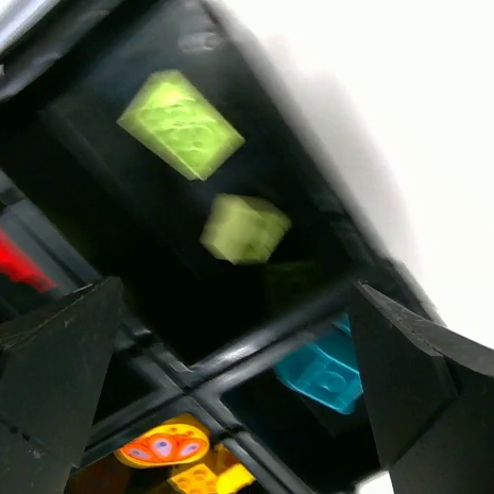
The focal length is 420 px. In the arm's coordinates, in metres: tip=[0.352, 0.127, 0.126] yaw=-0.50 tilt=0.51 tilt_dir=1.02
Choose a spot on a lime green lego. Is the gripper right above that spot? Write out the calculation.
Lime green lego: at (170, 117)
Going straight down, the gripper lands at: (234, 226)
Gap right in the picture ≈ -0.033 m
Gap up in the picture ≈ 0.052 m
Picture right, in the arm's axes = (cos(yaw), sin(yaw)) = (cos(-0.50), sin(-0.50)) = (0.878, -0.479)
Picture up, in the arm's axes = (-sin(yaw), cos(yaw)) = (0.479, 0.878)
Move = gap right × picture right + gap up × picture up = -0.033 × (0.878, -0.479) + 0.052 × (0.479, 0.878) = (-0.004, 0.061) m
Goal = tip + move = (0.352, 0.127) + (-0.004, 0.061) = (0.348, 0.188) m
Distance to move = √((-0.004)² + 0.061²) = 0.061 m
Lined up (within 0.02 m)? 0.061 ≥ 0.02, so no
